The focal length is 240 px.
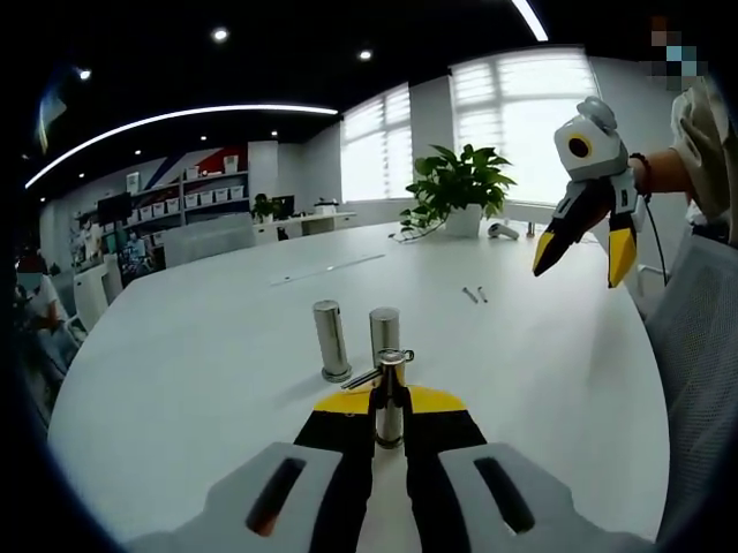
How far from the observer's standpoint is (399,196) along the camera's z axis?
3.36 m

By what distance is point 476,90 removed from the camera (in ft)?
6.54

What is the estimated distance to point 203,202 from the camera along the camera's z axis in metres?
3.69

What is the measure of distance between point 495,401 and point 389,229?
1.05 meters

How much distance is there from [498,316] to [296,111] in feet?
17.76

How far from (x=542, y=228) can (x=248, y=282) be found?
1.55 metres

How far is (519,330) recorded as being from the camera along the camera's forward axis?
24.1 cm

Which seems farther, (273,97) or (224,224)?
(273,97)

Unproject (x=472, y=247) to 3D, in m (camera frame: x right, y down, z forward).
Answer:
(0.259, -0.102, 0.697)

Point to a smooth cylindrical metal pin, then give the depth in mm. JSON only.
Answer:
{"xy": [392, 387], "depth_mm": 107}

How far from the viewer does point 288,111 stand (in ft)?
12.52

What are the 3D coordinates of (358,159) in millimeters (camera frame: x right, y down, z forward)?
(-479, -2100, 3828)

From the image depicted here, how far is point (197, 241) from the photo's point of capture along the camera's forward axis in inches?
30.83

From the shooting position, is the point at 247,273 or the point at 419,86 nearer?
the point at 247,273

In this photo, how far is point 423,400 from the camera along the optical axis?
0.09m

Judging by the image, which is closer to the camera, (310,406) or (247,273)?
(310,406)

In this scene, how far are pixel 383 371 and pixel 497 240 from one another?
85.9cm

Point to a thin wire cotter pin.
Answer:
[368, 373]

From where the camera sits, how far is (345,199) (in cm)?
430.9
